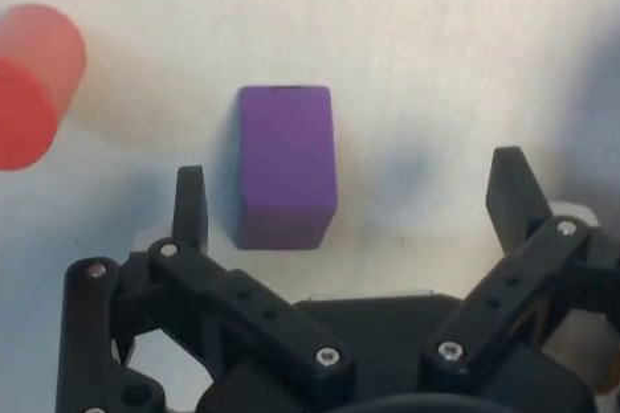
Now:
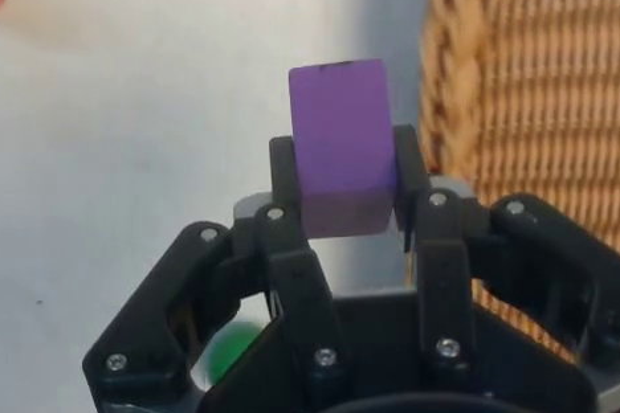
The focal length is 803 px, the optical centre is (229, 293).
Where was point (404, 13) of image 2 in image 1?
[617, 135]
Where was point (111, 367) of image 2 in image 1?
moved
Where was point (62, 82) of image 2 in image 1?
[146, 193]
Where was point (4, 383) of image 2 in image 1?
out of view
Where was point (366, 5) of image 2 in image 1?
[569, 121]
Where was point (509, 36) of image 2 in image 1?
out of view
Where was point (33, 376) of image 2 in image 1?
out of view
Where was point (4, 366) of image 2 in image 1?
out of view
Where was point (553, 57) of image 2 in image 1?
out of view
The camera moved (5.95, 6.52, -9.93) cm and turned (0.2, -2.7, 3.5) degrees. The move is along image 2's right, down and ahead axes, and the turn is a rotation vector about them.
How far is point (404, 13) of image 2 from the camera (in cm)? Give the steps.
In image 1: (617, 135)
Lens distortion: small
Corrected for the turn = (617, 135) rotated by (-0.2, 2.7, -3.5) degrees = (654, 109)
Shift in x = 654 - 404 = 250 px
Pixels from centre = 654 - 229 = 425 px
Depth = (focal length × move right - pixels from centre × move ahead) / shift = (803 × 5.95 - 425 × (-9.93)) / 250 = (4777.85 - (-4220.25)) / 250 = 8998.1 / 250 = 36.0 cm
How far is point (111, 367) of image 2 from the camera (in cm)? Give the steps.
In image 1: it moved, so can't triangulate
Estimated depth ≈ 15.4 cm
